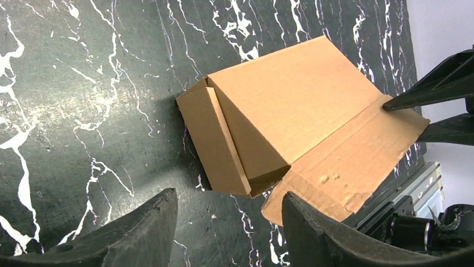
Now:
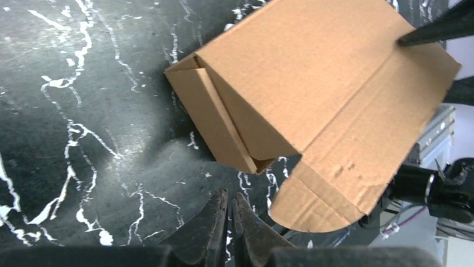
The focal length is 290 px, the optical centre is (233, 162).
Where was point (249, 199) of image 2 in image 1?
[252, 243]
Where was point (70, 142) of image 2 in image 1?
[91, 178]
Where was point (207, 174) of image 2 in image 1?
[213, 216]
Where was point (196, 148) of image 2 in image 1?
[203, 190]
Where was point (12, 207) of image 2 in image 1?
[32, 237]
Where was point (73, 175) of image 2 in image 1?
[90, 209]
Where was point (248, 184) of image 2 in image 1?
[251, 228]
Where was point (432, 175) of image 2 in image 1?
[428, 223]
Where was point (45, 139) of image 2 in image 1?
[70, 174]
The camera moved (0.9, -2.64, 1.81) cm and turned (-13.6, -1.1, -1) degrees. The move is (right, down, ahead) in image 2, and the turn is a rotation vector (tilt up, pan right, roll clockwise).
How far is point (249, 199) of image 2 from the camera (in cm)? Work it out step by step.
Same point in image 1: (252, 243)
Lens distortion: small
With the camera's turn undone = (252, 243) rotated by (13.6, 1.1, 1) degrees = (256, 173)
Shift in y = 173 − 199 = -26 px
Pixels from centre = 173 − 162 = 11 px
Depth = (focal length × move down − pixels from centre × move ahead) ÷ shift = (290 × (-2.64) − 11 × 1.81) ÷ (-26) = (-765.6 − 19.91) ÷ (-26) = -785.51 ÷ (-26) = 30.2 cm
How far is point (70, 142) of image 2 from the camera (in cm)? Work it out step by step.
Same point in image 1: (91, 178)
Lens distortion: small
With the camera's turn undone = (91, 178) rotated by (13.6, 1.1, 1) degrees = (96, 106)
Shift in y = 106 − 142 = -36 px
Pixels from centre = 106 − 162 = -56 px
Depth = (focal length × move down − pixels from centre × move ahead) ÷ shift = (290 × (-2.64) − (-56) × 1.81) ÷ (-36) = (-765.6 − (-101.36)) ÷ (-36) = -664.24 ÷ (-36) = 18.5 cm
